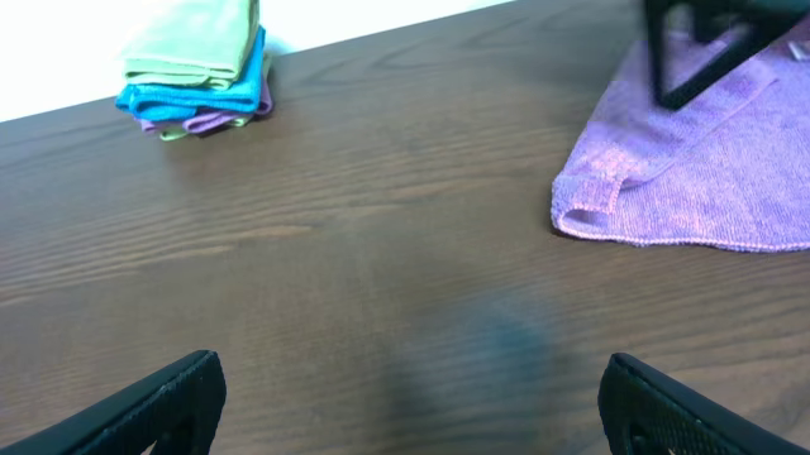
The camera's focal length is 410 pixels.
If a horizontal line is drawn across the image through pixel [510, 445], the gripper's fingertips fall above it.
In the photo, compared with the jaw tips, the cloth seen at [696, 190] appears higher.
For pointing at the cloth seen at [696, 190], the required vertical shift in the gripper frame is down.
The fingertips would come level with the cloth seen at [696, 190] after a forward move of 201 millimeters.
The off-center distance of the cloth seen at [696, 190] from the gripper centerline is 205 millimeters to the right.
